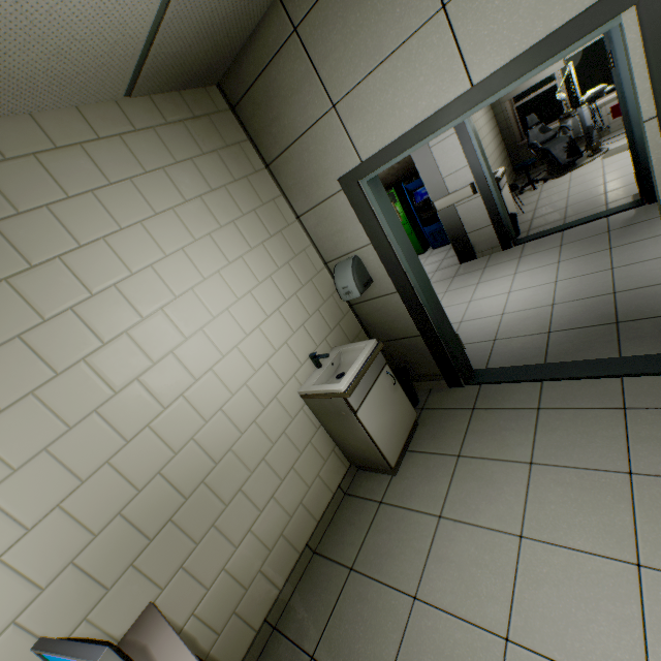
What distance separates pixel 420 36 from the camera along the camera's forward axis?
1840 mm

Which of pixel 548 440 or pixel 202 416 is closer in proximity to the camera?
pixel 202 416

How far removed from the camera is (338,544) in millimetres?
2482

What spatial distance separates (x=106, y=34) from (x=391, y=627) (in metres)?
3.43

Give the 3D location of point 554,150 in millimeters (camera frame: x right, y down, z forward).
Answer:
(4572, -3685, 6758)

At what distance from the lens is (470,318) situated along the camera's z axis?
13.6 ft

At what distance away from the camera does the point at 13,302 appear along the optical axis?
63.1 inches

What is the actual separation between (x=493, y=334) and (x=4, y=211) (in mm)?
3982

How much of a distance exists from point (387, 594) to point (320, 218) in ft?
9.09

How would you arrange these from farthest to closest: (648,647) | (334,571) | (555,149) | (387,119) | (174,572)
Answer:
(555,149) > (334,571) > (387,119) > (174,572) > (648,647)

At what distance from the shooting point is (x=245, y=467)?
89.9 inches

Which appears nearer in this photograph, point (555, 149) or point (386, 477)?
point (386, 477)

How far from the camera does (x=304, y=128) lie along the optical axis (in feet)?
8.18

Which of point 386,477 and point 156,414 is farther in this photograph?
point 386,477

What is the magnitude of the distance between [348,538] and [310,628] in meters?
0.57

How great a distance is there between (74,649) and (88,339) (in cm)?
131

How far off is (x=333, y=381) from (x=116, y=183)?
6.61 feet

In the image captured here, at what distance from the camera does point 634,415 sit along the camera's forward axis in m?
2.11

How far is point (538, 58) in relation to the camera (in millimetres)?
1644

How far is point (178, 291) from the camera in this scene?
216 cm

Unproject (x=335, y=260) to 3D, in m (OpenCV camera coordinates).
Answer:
(0.04, -0.65, 3.09)

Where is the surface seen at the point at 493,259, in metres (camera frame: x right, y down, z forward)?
(2.58, -1.12, 5.23)

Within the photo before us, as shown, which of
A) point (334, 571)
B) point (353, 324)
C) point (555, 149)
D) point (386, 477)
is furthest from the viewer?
point (555, 149)
